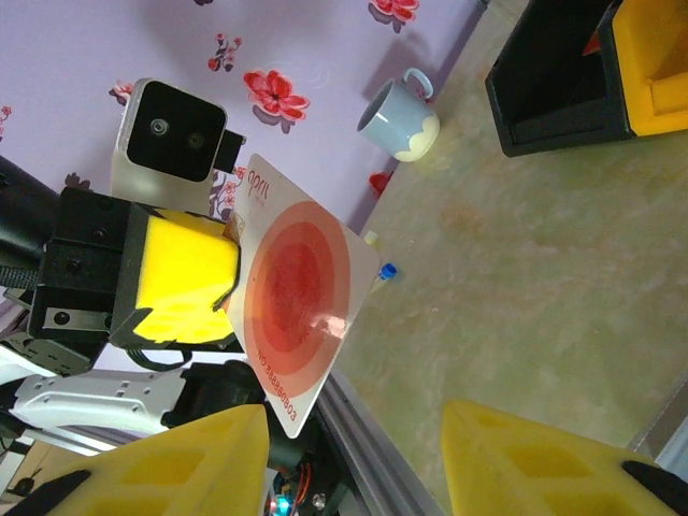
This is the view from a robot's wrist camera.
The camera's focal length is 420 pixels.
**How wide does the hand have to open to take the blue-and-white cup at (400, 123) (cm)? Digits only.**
11.0

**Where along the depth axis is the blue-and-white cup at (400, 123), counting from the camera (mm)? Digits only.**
573

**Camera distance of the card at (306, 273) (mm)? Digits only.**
112

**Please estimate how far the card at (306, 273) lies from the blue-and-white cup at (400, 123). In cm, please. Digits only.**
50.5

